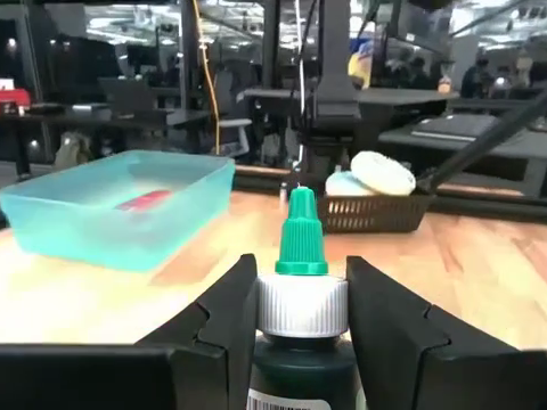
Input: From the camera, how far is pixel column 374, row 63? In inches, please.
Output: 49.3 inches
Input: At what distance from the camera does pixel column 454, row 205 appear? In inches, please.
Output: 21.6 inches
Input: From the camera, how far is pixel column 285, row 336? In inches, please.
Output: 3.6 inches
